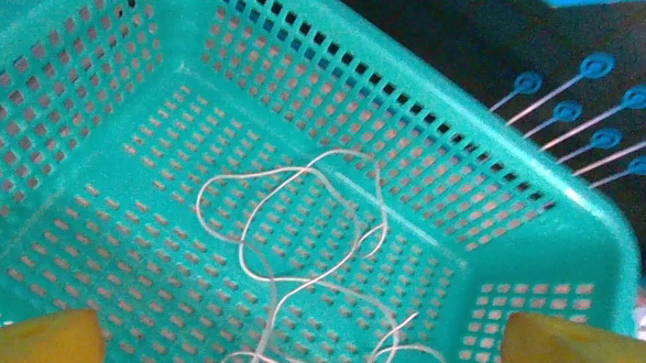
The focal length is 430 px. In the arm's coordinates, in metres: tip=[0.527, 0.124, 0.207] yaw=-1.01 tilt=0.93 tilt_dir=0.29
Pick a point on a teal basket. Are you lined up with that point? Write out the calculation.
Teal basket: pixel (167, 57)
Going straight down, the gripper lands at: (195, 353)
Offset right in the image ≈ -0.042 m
Offset up in the image ≈ 0.191 m
Image right, in the arm's axes = (cos(yaw), sin(yaw)) = (cos(-1.01), sin(-1.01)) = (0.532, -0.847)
Image up, in the arm's axes = (-sin(yaw), cos(yaw)) = (0.847, 0.532)
Move = offset right × image right + offset up × image up = -0.042 × (0.532, -0.847) + 0.191 × (0.847, 0.532) = (0.139, 0.137) m
New position = tip + move = (0.527, 0.124) + (0.139, 0.137) = (0.666, 0.261) m
Length of the move = √(0.139² + 0.137²) = 0.195 m
Lined up (within 0.02 m)? 0.195 ≥ 0.02, so no
